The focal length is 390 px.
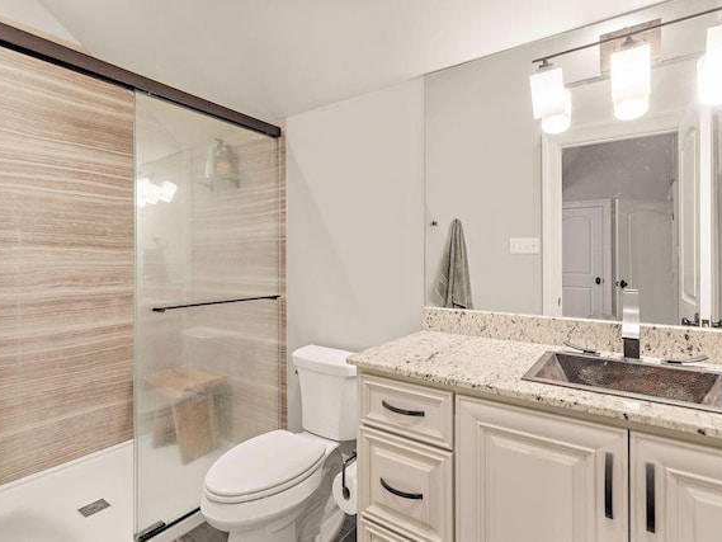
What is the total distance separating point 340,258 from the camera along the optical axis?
2.06 metres

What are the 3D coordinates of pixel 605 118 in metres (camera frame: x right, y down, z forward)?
(0.89, -0.55, 1.38)

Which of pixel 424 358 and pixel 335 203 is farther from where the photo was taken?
pixel 335 203

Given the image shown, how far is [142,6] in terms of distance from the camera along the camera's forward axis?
1.90 meters

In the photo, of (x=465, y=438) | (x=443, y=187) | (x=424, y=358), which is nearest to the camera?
(x=465, y=438)

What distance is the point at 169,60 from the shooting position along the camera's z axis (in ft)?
7.04

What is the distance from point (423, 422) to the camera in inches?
45.1

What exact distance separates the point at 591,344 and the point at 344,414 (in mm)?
1073

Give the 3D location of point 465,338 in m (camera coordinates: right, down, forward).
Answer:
(0.42, 0.27, 1.55)

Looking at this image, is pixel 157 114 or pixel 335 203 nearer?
pixel 157 114

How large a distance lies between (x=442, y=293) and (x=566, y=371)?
593mm

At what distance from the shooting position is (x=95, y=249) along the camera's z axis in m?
2.08

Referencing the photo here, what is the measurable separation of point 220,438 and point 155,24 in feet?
7.01

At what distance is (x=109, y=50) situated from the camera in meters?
2.14

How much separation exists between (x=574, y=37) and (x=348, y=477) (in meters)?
1.88

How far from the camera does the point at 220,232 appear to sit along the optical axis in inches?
79.8

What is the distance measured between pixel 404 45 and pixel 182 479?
2.24 m

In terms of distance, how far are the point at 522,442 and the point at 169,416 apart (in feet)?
5.09

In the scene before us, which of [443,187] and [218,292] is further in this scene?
[218,292]

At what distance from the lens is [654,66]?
1.29 meters

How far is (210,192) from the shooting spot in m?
1.97

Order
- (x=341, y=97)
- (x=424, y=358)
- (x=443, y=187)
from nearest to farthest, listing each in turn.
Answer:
1. (x=424, y=358)
2. (x=443, y=187)
3. (x=341, y=97)

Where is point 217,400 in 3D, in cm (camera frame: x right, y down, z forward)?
(-75, 68, 204)
